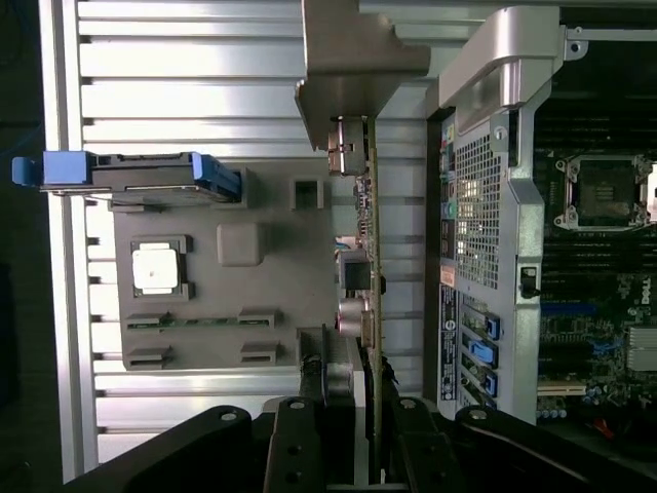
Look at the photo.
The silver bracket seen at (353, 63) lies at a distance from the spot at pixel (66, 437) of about 49.9 cm.
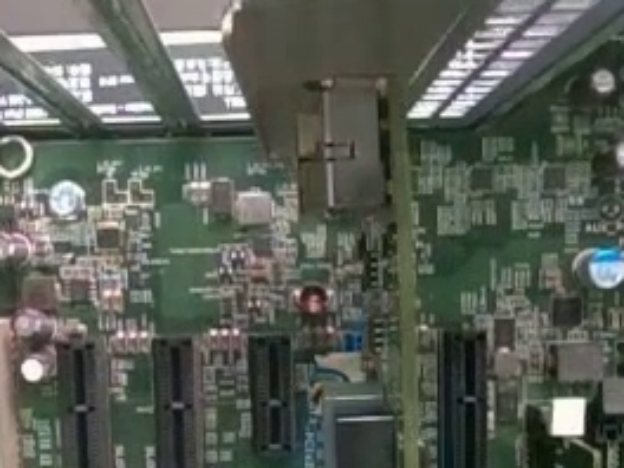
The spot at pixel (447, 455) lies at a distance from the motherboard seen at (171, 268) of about 7.2 cm.
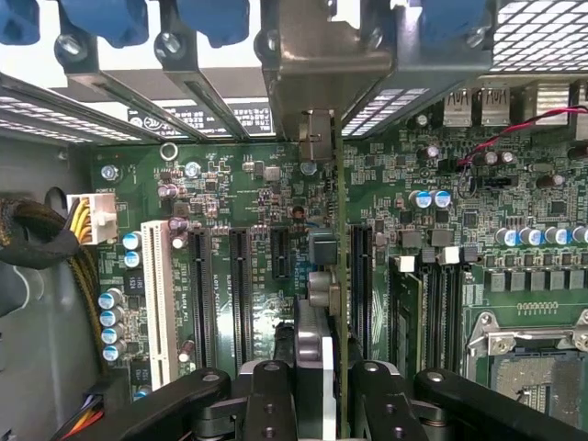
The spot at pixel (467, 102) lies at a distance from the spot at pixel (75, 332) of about 21.7 cm.
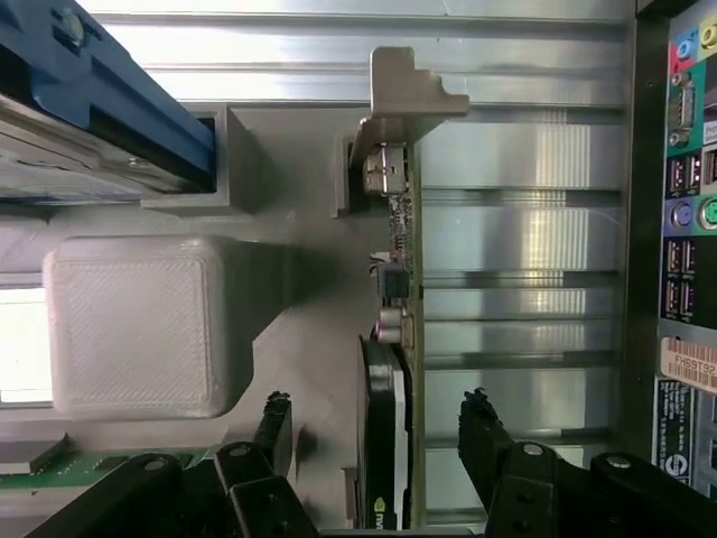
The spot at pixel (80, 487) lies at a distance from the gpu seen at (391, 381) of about 14.5 cm.
